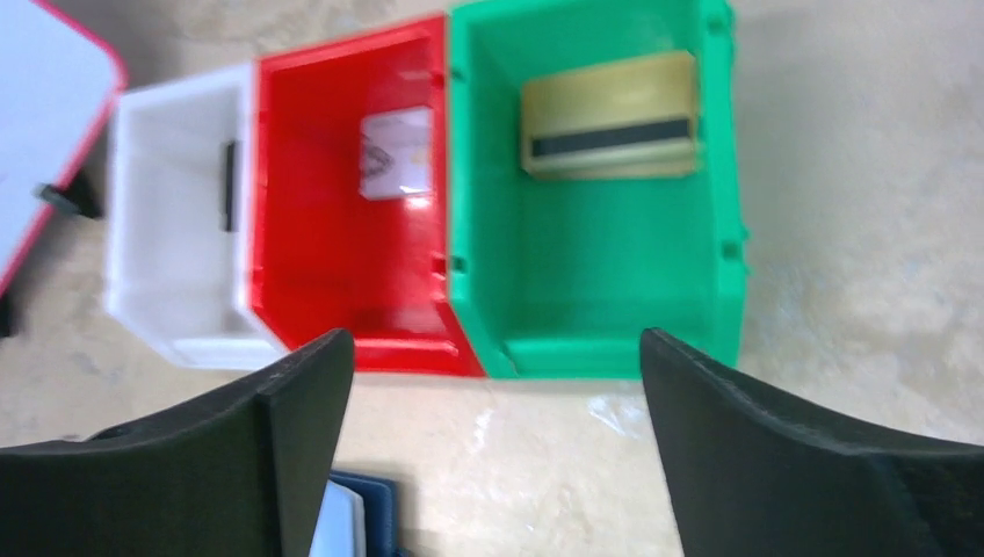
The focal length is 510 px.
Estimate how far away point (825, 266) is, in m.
0.24
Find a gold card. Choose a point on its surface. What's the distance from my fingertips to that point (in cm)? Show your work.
Where the fingertips would meet: pixel (496, 338), depth ~ 15.0 cm
Gold card: pixel (612, 114), depth ~ 27.0 cm
Ahead = object depth - fingertip depth = 27.0 - 15.0 = 12.0 cm
Right of the fingertips ~ 6.1 cm
Down from the fingertips ~ -10.8 cm
Total distance = sqrt(ahead**2 + right**2 + down**2) = sqrt(12.0**2 + 6.1**2 + (-10.8)**2) = 17.3 cm
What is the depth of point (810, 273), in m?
0.25
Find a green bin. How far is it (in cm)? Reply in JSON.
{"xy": [605, 302], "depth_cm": 28.0}
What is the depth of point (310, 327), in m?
0.30
